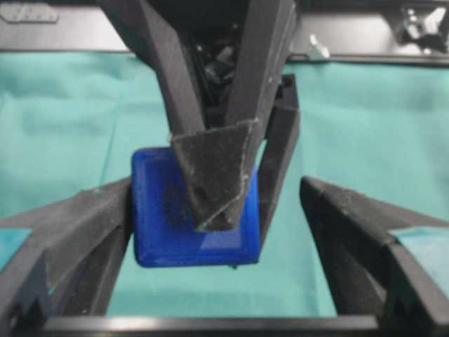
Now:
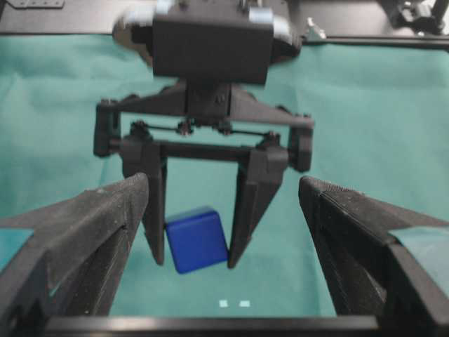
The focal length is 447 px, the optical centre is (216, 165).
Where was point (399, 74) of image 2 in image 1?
[405, 95]
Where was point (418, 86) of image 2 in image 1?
[425, 108]
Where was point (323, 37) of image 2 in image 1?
[327, 55]
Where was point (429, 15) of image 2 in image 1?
[435, 31]
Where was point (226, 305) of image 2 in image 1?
out of view
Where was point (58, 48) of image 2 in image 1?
[51, 66]
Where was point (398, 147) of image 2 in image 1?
[405, 174]
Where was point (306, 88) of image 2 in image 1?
[308, 110]
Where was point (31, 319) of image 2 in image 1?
on the gripper
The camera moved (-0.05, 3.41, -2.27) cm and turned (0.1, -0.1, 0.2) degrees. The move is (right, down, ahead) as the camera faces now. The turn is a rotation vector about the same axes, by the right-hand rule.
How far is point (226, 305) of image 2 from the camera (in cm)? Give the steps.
In image 1: out of view, so can't triangulate
Depth by eye ≈ 42.2 cm
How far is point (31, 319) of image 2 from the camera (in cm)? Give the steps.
In image 1: it moves with the camera, so can't triangulate
Depth by eye ≈ 8.5 cm
